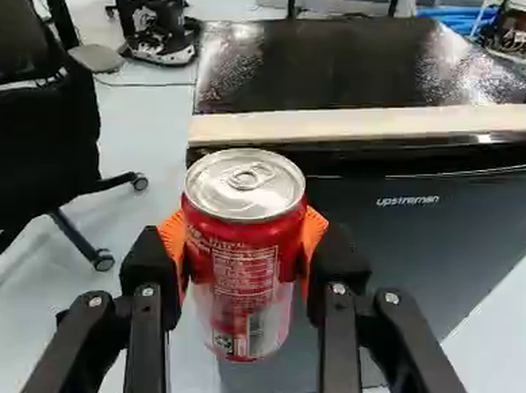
Prompt: Can you estimate how wide the red can located at 245,201 actually is, in inches?
Response: 2.0

Prompt: Give an estimate of the overall length of the red can located at 245,201. Give it in inches.
Response: 4.7

Prompt: Estimate the distance from the camera to the black fridge located at 455,158. Give it in inches.
Response: 13.5

Prompt: What's the camera depth reading for the red can located at 245,201, in inches?
Response: 5.6

